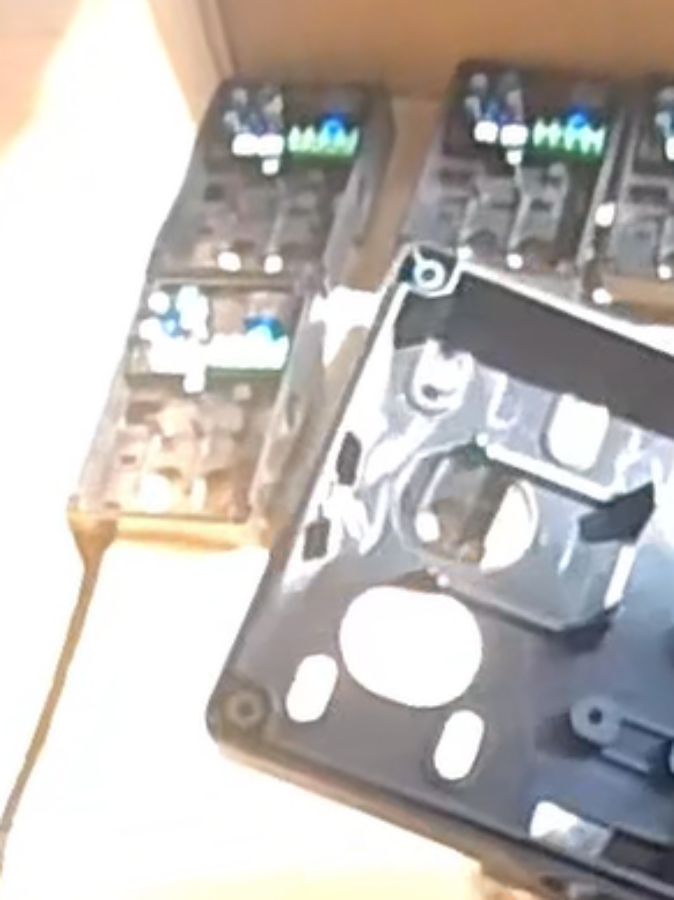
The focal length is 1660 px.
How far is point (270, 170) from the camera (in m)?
0.755
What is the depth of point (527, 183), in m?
0.758
